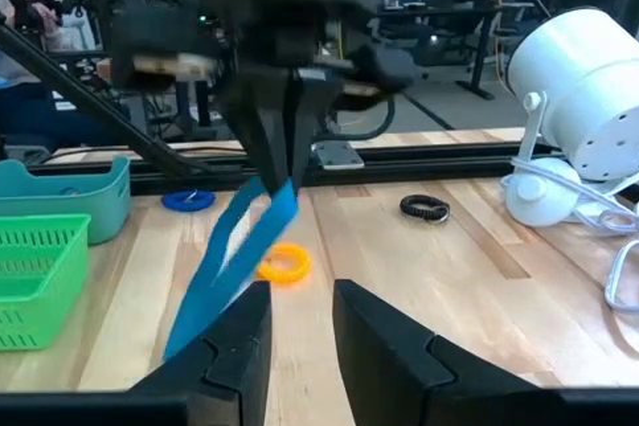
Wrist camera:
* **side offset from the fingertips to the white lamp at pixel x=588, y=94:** right: 27.2 centimeters
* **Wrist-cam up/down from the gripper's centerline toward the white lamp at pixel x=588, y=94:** up
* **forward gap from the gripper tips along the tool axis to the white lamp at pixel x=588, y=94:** 30.1 centimeters
